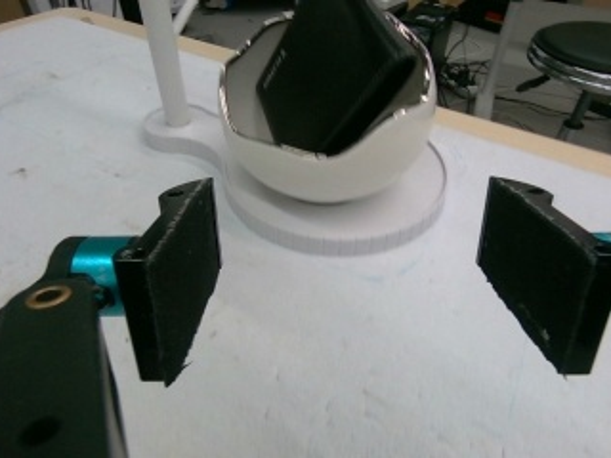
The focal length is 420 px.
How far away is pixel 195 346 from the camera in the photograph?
0.216m

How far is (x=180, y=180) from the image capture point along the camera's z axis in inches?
12.48

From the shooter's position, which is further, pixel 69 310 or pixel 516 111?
pixel 516 111

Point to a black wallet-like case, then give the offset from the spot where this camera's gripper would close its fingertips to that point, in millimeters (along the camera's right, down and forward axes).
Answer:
(338, 73), offset (6, -89, 107)

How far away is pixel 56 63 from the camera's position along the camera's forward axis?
46.9 centimetres

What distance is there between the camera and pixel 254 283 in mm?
246

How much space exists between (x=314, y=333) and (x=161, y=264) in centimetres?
15.4

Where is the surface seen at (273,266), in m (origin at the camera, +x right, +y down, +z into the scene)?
(-0.019, 0.023, 0.256)

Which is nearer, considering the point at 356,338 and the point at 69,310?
the point at 69,310

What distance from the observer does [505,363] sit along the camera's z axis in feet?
0.689

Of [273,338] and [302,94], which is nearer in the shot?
[273,338]

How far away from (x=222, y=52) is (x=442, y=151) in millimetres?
335

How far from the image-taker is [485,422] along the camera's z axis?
0.189 metres

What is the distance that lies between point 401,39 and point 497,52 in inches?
64.54

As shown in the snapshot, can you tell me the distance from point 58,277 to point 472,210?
0.274 meters

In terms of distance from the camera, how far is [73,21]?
0.570 metres

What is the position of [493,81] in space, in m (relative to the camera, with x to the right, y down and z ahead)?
(0.752, -0.591, 1.630)

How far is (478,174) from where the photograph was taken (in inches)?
12.89
